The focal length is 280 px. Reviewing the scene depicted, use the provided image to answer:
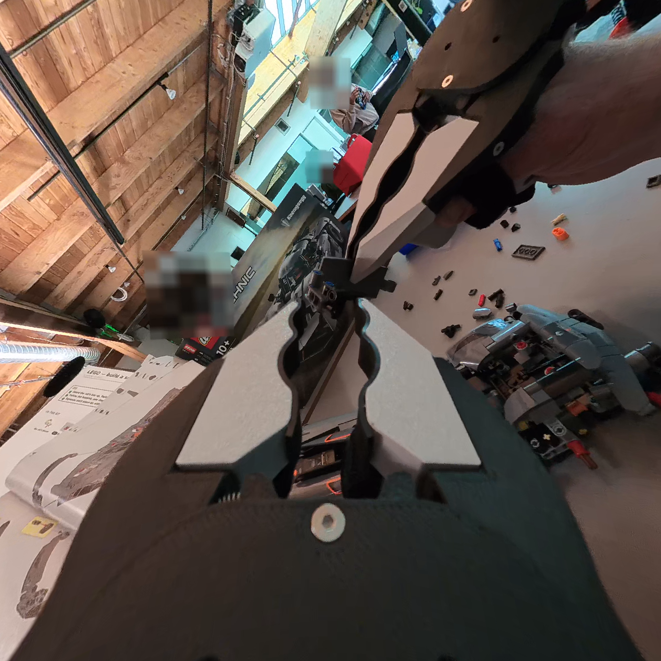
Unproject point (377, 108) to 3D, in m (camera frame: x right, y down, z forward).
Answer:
(0.316, -1.479, 1.852)

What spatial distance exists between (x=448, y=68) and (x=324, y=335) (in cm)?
46.9

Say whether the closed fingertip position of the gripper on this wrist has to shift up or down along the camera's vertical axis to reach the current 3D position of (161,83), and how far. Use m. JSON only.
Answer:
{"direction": "up", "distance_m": 3.265}

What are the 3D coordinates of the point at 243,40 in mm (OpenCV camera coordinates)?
(-1082, -3627, 3464)

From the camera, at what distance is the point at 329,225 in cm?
59.7

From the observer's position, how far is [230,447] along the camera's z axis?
66 millimetres

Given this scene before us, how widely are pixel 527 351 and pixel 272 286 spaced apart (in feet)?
1.434

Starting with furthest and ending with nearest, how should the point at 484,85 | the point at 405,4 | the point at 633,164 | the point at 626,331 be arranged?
the point at 405,4 → the point at 626,331 → the point at 633,164 → the point at 484,85

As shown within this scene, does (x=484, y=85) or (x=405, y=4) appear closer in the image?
(x=484, y=85)

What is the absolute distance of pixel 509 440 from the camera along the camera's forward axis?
0.067 m

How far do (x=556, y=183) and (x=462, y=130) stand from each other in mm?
84

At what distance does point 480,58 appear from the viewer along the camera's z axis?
131 millimetres

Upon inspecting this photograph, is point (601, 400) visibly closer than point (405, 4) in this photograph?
Yes

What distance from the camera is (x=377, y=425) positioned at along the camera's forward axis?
0.071m

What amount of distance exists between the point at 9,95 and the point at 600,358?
10.781 ft

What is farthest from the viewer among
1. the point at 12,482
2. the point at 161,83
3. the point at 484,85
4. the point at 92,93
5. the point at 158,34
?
the point at 161,83

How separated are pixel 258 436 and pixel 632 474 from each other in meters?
0.212

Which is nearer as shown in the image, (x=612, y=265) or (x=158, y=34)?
(x=612, y=265)

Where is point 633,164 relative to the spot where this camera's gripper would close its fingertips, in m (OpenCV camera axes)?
(0.167, -0.076, 0.001)

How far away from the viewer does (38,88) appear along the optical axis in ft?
8.120

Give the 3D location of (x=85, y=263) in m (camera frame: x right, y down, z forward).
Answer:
(-4.107, -1.123, 4.649)

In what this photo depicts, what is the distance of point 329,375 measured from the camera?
21.63 inches

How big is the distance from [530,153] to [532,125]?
1.3cm

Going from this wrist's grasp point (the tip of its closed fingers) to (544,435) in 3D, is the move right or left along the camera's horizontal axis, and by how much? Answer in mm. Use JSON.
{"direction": "right", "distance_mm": 134}

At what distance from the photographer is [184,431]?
0.069 metres

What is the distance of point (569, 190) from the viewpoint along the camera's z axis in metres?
0.311

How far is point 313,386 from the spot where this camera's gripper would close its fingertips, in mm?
441
